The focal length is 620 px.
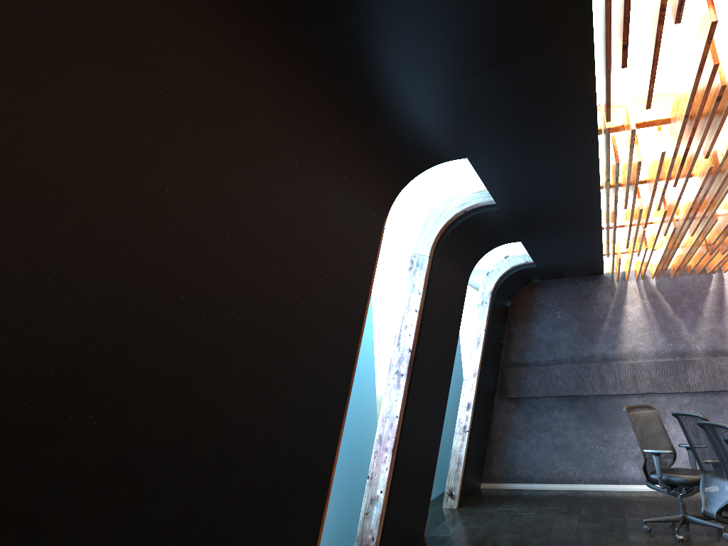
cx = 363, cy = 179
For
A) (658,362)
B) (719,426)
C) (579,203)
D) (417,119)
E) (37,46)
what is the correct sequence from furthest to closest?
(658,362) > (579,203) > (719,426) > (417,119) > (37,46)

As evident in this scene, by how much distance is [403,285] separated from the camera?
30.3ft

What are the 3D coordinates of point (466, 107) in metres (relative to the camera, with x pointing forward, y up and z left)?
(3.61, 0.42, -0.59)

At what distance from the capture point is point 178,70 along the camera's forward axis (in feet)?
7.65

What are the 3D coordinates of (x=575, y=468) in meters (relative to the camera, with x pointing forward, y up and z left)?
(9.15, -4.24, -3.11)

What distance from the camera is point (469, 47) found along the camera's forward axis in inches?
117

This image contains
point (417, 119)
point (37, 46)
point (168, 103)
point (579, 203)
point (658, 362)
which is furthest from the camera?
point (658, 362)

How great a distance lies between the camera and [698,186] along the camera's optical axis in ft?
16.2

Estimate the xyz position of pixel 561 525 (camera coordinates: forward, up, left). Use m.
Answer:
(6.87, -3.82, -2.18)

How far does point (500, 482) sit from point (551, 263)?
142 inches

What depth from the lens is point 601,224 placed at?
644 cm

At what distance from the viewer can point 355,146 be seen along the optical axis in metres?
3.67

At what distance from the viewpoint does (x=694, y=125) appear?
3644 mm

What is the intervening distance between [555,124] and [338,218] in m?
1.47

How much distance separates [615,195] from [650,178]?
294 millimetres

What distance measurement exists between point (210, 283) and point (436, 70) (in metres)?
1.51

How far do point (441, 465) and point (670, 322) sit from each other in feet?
13.2

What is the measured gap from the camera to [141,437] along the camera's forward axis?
7.77 feet

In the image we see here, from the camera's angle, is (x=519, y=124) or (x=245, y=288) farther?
(x=519, y=124)

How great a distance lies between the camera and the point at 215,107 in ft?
8.41

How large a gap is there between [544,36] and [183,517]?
8.74 feet

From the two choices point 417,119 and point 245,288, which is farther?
point 417,119

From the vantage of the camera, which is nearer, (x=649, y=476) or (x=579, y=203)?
(x=579, y=203)
